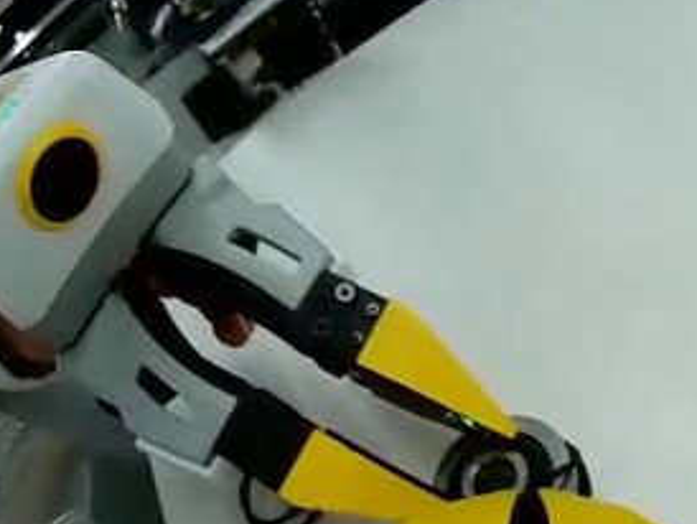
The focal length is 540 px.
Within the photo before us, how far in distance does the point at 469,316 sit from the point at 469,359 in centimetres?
2.1

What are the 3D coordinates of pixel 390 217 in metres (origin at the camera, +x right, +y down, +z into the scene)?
(0.023, -0.024, 0.291)

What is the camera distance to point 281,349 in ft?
0.877

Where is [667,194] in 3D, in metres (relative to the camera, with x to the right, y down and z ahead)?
(0.125, -0.026, 0.184)

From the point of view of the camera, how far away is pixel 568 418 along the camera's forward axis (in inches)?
5.94

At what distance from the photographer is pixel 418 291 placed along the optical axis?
23.5 centimetres

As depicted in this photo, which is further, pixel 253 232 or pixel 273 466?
pixel 253 232

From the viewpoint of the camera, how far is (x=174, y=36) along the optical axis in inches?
138.13

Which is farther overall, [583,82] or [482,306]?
[583,82]

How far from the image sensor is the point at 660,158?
0.654 feet

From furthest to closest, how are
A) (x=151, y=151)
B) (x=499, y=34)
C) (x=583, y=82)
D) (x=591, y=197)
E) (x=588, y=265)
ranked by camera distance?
(x=499, y=34), (x=583, y=82), (x=591, y=197), (x=588, y=265), (x=151, y=151)

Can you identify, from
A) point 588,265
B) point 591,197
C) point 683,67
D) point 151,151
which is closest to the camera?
point 151,151

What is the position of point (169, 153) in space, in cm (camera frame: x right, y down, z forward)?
(-5.5, -3.0, 15.2)

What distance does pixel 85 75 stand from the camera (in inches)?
4.75

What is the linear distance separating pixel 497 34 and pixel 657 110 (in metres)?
0.217

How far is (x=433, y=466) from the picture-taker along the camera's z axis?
0.554 ft

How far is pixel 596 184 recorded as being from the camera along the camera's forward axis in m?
0.213

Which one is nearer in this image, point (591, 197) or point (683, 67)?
point (591, 197)

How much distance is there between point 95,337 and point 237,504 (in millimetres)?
105

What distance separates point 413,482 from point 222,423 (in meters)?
0.052

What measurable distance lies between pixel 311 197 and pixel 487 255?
171mm

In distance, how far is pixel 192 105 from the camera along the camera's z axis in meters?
3.559

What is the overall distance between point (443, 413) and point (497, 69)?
0.282 m
